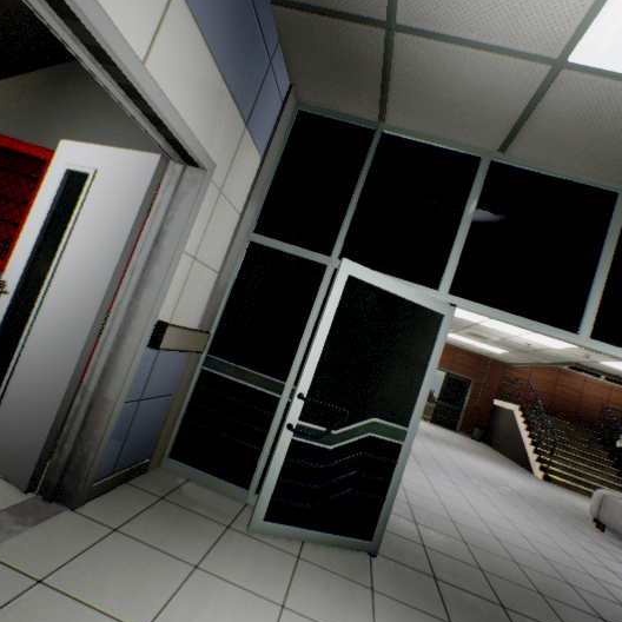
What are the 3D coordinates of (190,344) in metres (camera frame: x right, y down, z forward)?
(-0.89, 0.25, 2.81)

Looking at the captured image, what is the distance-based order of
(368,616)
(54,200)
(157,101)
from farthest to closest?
1. (54,200)
2. (368,616)
3. (157,101)

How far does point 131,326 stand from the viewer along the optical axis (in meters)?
2.24

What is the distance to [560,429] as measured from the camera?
12039 millimetres

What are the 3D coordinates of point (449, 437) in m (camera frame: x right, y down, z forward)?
(4.55, 4.17, 12.17)

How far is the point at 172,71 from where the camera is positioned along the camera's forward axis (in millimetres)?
1829

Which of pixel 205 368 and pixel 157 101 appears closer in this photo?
pixel 157 101

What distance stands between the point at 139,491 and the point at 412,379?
6.84ft

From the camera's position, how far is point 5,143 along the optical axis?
3.15m

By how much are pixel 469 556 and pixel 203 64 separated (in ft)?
13.9

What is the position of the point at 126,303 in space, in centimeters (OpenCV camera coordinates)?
(-107, -4, 223)

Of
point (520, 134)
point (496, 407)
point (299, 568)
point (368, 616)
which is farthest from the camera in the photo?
point (496, 407)

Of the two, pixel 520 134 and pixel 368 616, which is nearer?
pixel 368 616

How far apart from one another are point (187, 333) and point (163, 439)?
0.91 meters

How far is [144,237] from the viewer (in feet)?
7.58

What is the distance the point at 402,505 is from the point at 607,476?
1010cm

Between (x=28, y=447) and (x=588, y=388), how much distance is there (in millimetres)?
17747

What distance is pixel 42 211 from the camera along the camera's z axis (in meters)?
2.60

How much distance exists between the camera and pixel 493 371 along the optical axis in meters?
15.1

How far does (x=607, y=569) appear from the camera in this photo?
168 inches

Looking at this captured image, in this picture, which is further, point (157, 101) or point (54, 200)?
point (54, 200)

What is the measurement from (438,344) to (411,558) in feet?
5.58

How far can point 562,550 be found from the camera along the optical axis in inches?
173
